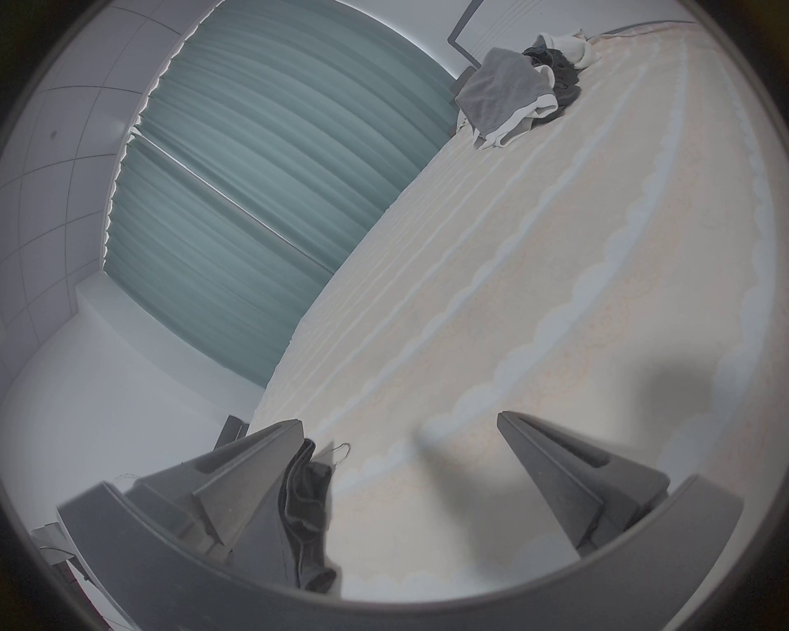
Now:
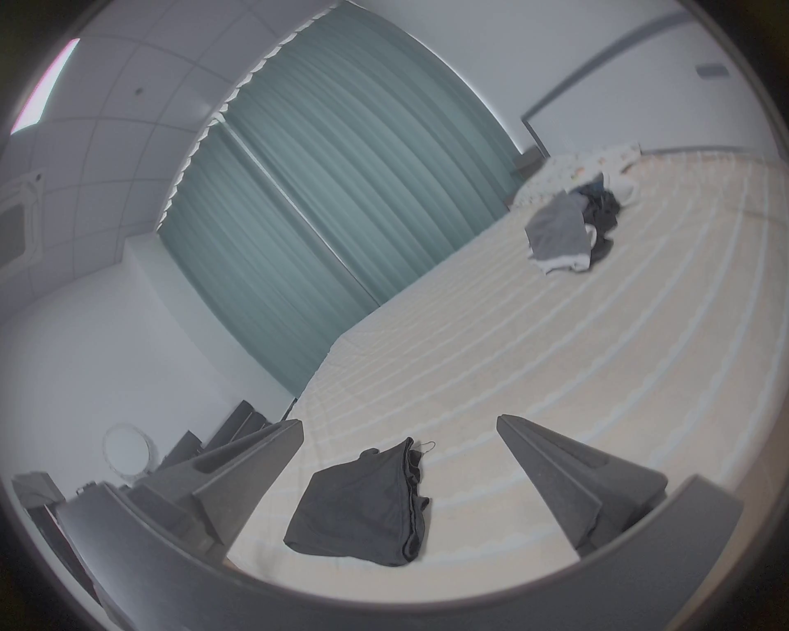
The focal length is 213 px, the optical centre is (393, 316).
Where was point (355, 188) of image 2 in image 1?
[281, 156]
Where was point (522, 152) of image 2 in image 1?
[456, 77]
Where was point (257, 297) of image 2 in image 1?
[213, 303]
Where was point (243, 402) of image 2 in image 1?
[230, 417]
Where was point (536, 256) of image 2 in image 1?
[482, 131]
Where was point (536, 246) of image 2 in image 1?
[478, 118]
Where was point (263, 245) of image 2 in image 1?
[203, 246]
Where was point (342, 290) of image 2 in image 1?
[295, 271]
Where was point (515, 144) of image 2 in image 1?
[448, 71]
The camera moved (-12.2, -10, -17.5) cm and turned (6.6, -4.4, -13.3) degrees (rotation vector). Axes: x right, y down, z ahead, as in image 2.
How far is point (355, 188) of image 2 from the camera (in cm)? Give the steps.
In image 1: (281, 156)
Lens distortion: too large to triangulate
Depth by eye ≈ 149.8 cm
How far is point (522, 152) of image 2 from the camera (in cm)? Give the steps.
In image 1: (456, 77)
Lens distortion: too large to triangulate
Depth by eye ≈ 123.4 cm
